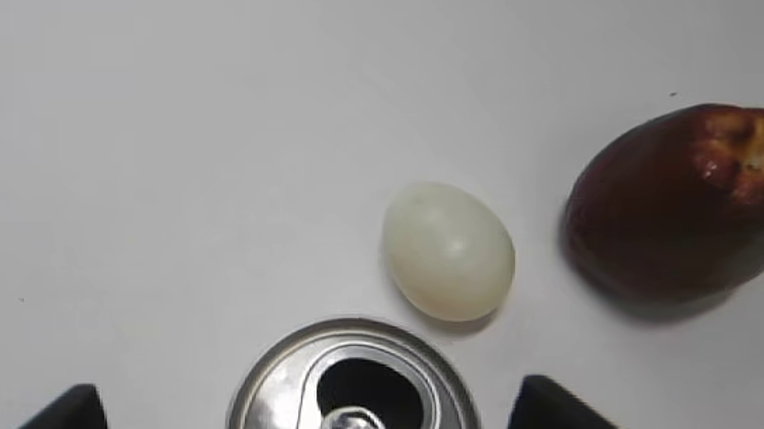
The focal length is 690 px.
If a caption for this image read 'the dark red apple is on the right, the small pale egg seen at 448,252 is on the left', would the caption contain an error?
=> No.
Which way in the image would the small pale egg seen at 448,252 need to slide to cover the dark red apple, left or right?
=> Right.
